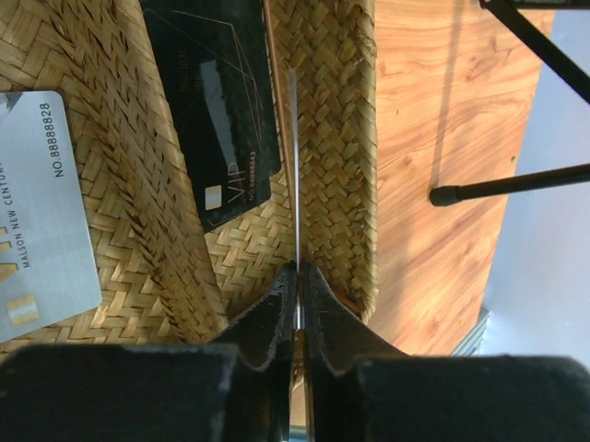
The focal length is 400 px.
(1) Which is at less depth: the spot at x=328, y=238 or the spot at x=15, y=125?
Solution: The spot at x=15, y=125
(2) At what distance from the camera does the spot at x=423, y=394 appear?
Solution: 32mm
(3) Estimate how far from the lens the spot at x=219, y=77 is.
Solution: 167mm
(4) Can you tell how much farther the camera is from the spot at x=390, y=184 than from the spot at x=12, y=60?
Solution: 180mm
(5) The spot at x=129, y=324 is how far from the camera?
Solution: 184mm
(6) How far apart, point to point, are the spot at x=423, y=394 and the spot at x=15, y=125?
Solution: 142mm
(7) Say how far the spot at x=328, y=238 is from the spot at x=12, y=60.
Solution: 150mm
